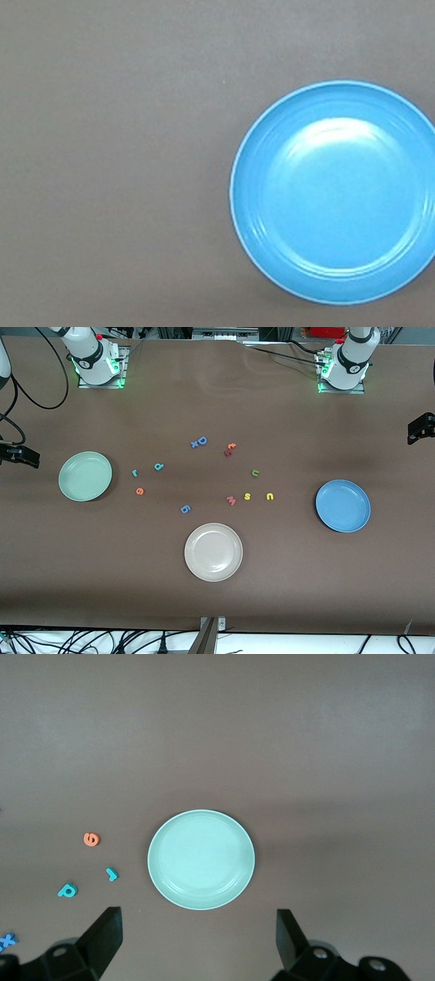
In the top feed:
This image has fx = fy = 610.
(1) For this image, determine the depth of the blue plate at (343,190).
Solution: 54.7 centimetres
(2) Checking: how far is the surface at (316,107) from my camera right now?
Solution: 54.5 centimetres
(3) Does the surface at (278,11) fall at a range of less than 73 centimetres from the camera?
Solution: yep
(4) what is distance between the blue plate at (343,190) and the surface at (52,98)
Solution: 27.7 centimetres
(5) Estimate the distance from the camera to the surface at (245,206).
Solution: 54.9 centimetres
(6) Say how far the surface at (313,269) is from the surface at (319,17).
Solution: 22.4 centimetres
